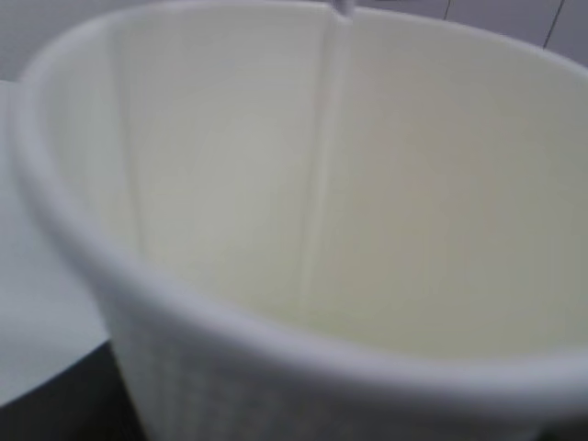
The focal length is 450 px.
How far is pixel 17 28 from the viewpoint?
0.567 m

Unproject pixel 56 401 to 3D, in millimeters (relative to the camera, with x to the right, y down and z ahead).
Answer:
(-37, 31, 71)

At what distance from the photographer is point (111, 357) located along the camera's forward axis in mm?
87

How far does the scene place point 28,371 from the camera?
207 millimetres

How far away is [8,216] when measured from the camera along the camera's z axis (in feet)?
0.972

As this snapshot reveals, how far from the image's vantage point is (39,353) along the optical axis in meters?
0.216

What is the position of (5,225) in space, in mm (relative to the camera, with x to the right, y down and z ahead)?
(-183, 13, 289)

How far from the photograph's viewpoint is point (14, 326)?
0.744 ft

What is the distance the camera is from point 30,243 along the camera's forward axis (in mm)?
277

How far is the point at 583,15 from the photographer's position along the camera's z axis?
1.031 metres

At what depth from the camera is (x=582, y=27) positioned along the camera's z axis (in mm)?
1039
